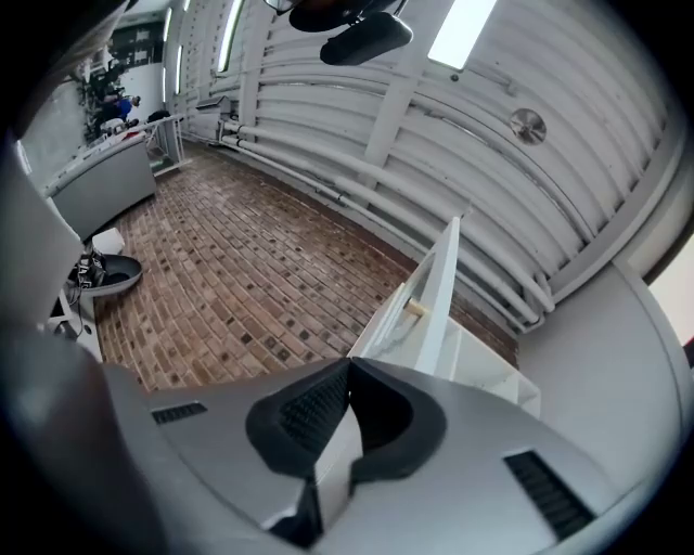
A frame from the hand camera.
farther from lens, the spot at [284, 284] or the knob at [414, 308] = The spot at [284, 284].
the spot at [295, 364] depth from viewpoint = 600 mm.
the spot at [405, 274] z-depth = 1099 mm.
the spot at [482, 284] distance to camera = 1002 mm.
